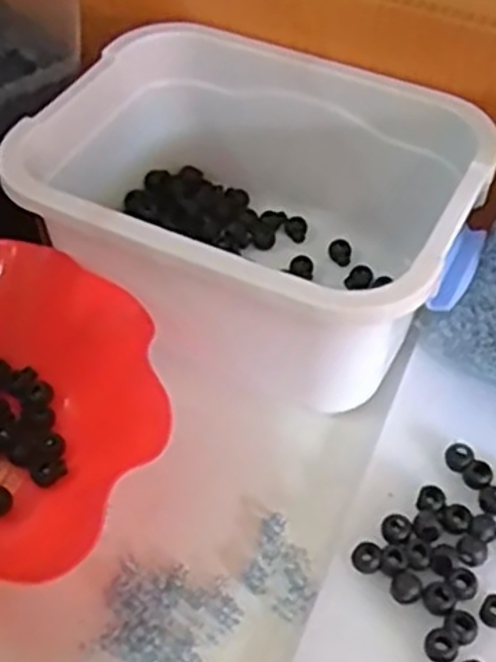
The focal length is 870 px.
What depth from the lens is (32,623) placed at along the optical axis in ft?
1.396

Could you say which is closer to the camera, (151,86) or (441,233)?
(441,233)

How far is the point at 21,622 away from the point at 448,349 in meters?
0.275

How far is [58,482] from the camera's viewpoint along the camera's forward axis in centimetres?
48.0

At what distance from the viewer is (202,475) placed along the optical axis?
496 millimetres

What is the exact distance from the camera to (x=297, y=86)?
21.53 inches

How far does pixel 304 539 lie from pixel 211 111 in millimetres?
293

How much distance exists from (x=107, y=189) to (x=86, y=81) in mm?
77

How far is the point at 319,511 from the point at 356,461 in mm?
37

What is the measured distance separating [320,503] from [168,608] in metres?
0.099

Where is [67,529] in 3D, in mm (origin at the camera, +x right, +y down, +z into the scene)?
(-96, 105, 463)

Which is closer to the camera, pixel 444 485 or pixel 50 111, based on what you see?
pixel 444 485

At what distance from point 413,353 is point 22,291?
236 millimetres

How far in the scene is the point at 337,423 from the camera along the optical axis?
1.668 feet

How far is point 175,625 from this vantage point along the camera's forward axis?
429 millimetres

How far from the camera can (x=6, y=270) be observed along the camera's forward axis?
507 mm

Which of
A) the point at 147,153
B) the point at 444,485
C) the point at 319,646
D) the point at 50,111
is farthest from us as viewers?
the point at 147,153

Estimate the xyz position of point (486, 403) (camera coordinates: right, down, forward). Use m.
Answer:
(0.137, 0.042, 0.499)

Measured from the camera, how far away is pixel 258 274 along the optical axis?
0.424 m

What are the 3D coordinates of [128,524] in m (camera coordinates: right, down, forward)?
(-0.064, 0.104, 0.468)

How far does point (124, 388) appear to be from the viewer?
0.460 metres

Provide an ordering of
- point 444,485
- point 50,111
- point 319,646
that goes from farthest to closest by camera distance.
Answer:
point 50,111, point 444,485, point 319,646
